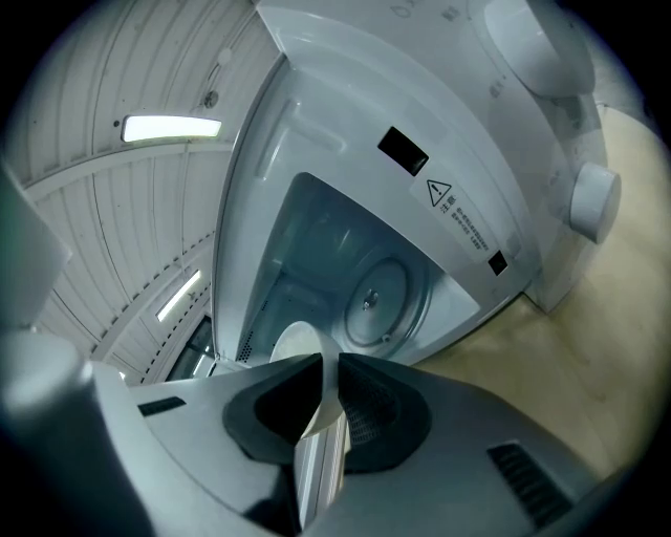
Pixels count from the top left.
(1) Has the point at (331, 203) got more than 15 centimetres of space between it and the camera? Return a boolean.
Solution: true
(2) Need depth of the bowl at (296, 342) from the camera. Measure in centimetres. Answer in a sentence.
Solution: The camera is separated from the bowl at (296, 342) by 14.6 centimetres.
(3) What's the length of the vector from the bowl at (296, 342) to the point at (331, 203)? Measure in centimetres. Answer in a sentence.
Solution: In the real scene, the bowl at (296, 342) and the point at (331, 203) are separated by 28.0 centimetres, point to point.
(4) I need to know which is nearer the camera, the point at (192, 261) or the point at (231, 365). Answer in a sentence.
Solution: In the comparison between the point at (192, 261) and the point at (231, 365), the closer to the camera is the point at (231, 365).
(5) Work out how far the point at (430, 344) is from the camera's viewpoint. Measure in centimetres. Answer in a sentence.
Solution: The distance between the lens and the point at (430, 344) is 15.4 centimetres.
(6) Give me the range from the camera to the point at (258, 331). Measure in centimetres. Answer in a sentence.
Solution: From the look of it, the point at (258, 331) is 28.3 centimetres from the camera.
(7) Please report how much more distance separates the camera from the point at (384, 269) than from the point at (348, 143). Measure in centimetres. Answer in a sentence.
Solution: Measured from the camera, the point at (384, 269) sits behind the point at (348, 143) by 23.0 centimetres.
